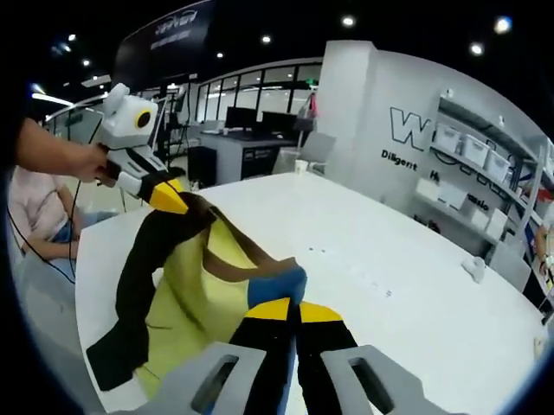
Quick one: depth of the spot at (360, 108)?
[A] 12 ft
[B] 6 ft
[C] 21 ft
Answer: [B] 6 ft
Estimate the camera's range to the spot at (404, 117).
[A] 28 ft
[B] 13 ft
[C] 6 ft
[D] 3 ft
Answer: [C] 6 ft
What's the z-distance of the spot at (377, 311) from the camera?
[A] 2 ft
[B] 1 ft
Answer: [B] 1 ft
